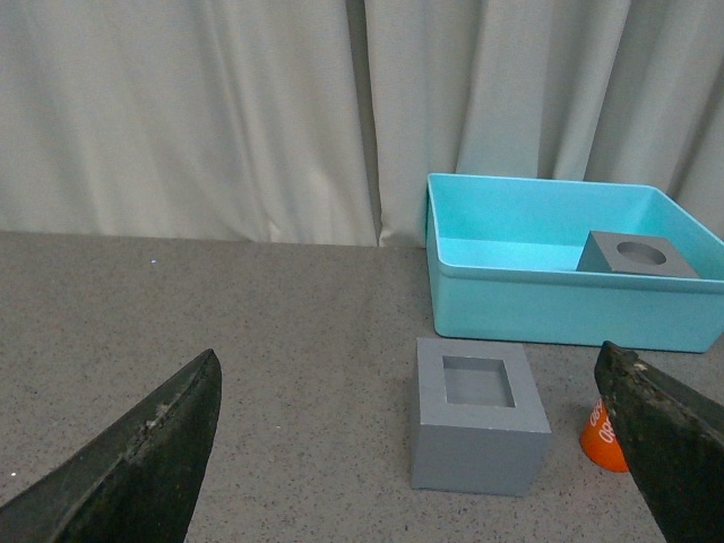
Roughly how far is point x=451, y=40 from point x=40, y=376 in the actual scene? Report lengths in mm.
About 580 millimeters
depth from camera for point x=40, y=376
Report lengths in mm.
About 444 millimeters
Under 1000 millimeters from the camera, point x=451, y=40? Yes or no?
Yes
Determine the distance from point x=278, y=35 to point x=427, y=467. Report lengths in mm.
About 491 millimeters
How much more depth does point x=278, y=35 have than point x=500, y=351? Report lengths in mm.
About 151 millimeters
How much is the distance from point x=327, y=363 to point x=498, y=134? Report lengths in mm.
About 366 millimeters
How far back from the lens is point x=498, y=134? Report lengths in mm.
About 582 millimeters
